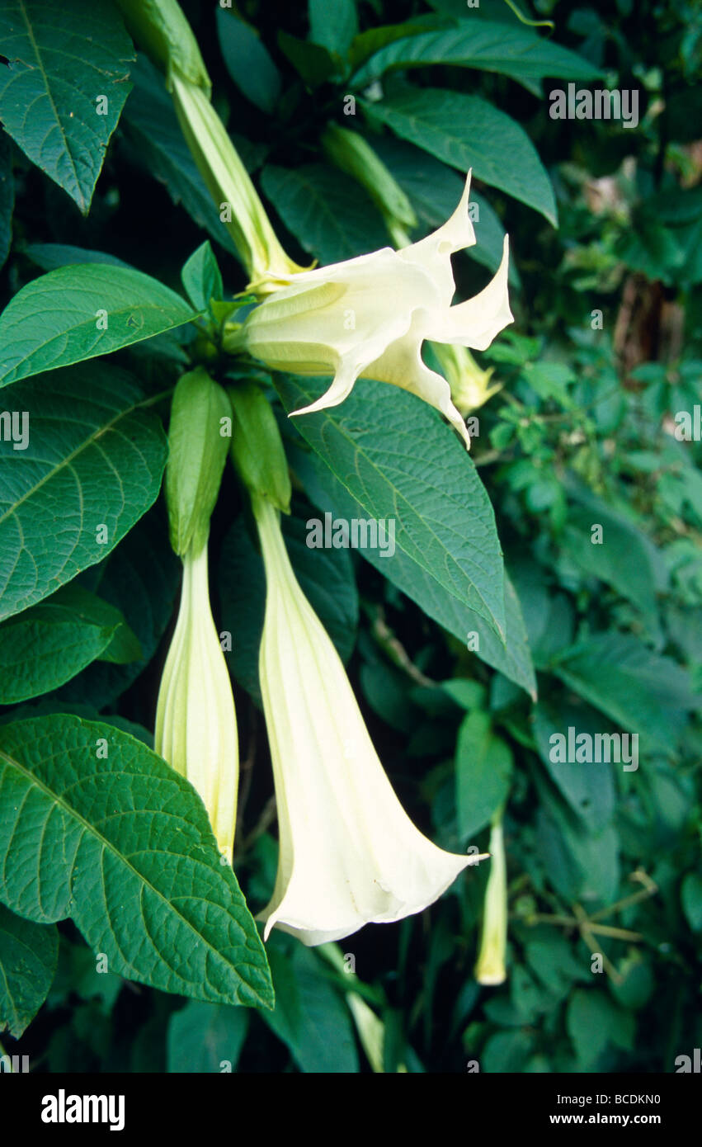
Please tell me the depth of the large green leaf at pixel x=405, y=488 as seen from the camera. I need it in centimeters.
Estimated at 51.8 cm.
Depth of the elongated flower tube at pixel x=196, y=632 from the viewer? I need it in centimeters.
Close to 52.2 cm.
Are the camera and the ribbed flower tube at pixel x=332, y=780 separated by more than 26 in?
no
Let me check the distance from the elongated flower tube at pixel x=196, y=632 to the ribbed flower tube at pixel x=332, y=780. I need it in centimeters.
Around 10.0 cm.
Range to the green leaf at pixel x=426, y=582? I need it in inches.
Roughly 22.8 in.
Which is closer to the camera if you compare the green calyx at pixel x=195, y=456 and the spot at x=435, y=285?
The spot at x=435, y=285 is in front.
